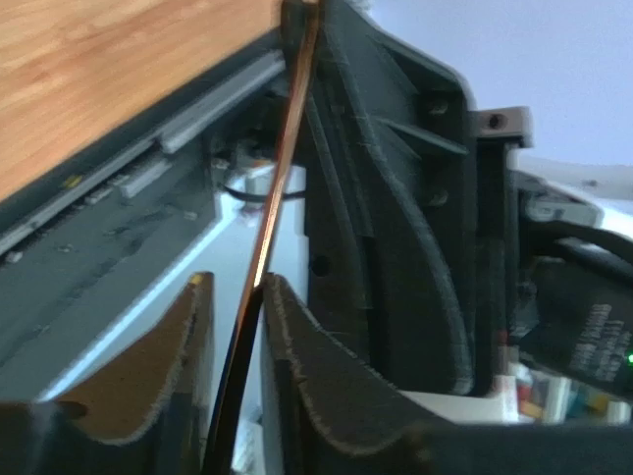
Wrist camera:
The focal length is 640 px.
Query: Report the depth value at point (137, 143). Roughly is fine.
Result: 46 cm
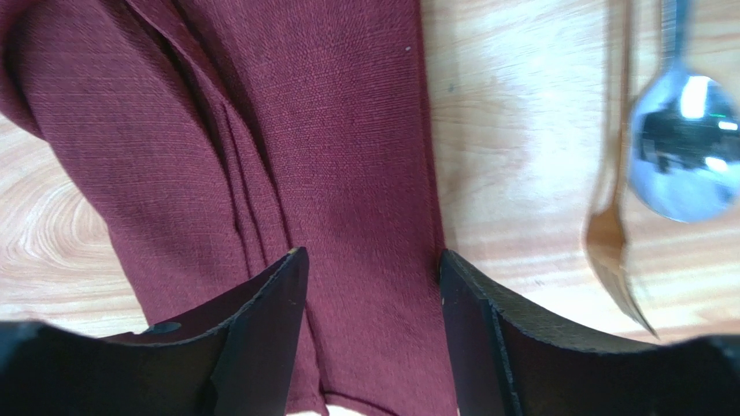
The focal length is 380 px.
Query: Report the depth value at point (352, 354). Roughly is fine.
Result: 19 cm
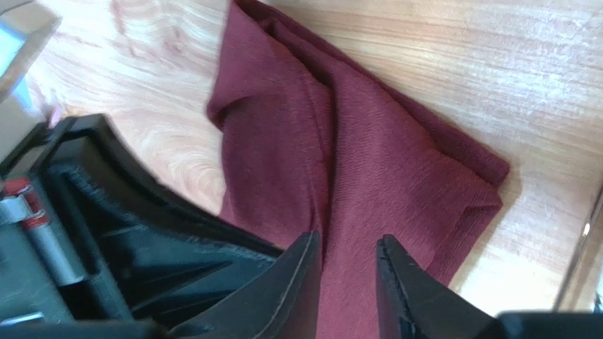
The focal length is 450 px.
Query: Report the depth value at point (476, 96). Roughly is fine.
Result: 17 cm
